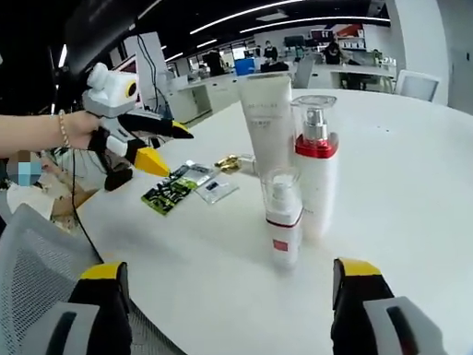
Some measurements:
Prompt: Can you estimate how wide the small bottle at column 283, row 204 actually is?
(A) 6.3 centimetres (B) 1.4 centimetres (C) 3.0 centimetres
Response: C

